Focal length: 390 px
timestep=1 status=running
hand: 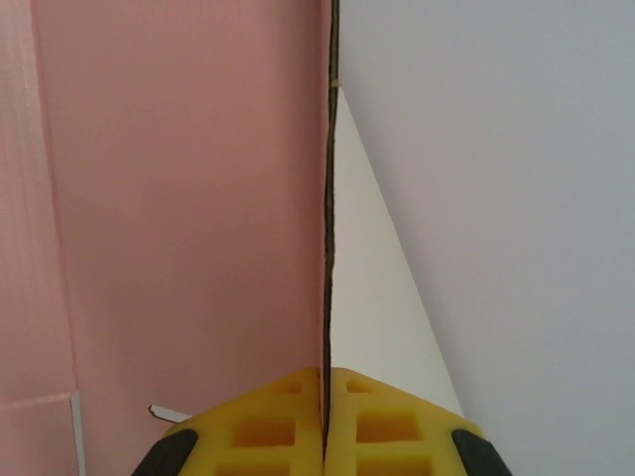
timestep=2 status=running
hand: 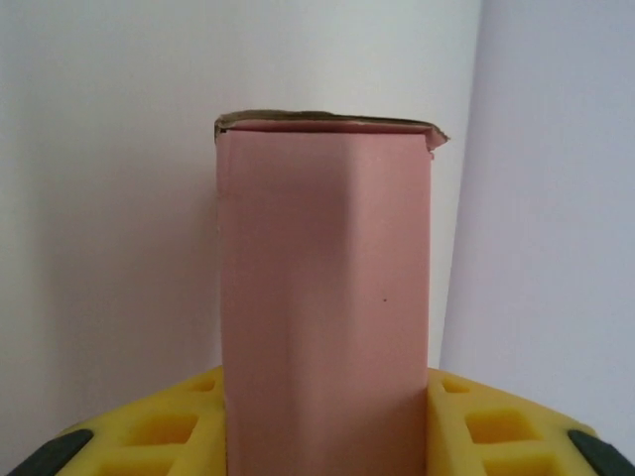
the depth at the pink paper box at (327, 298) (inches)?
2.7
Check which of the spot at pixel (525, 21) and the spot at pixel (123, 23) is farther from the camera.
spot at pixel (525, 21)
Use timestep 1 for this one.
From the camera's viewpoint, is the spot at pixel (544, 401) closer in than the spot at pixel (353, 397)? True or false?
false
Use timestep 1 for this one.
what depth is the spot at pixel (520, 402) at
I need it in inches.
19.7
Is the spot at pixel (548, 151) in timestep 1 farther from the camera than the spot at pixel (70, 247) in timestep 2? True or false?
true
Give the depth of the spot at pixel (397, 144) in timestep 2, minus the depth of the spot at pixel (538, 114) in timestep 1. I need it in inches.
-13.0
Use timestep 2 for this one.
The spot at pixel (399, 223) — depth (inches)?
2.8
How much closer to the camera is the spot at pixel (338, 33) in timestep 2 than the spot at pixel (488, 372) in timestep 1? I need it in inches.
12.4
